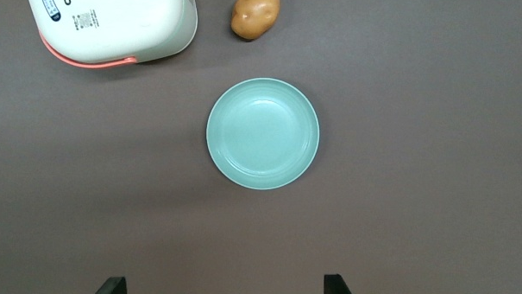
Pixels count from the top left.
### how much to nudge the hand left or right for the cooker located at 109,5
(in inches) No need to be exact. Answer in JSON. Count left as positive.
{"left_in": 6}

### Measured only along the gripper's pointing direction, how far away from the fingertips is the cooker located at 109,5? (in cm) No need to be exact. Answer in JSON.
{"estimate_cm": 27}

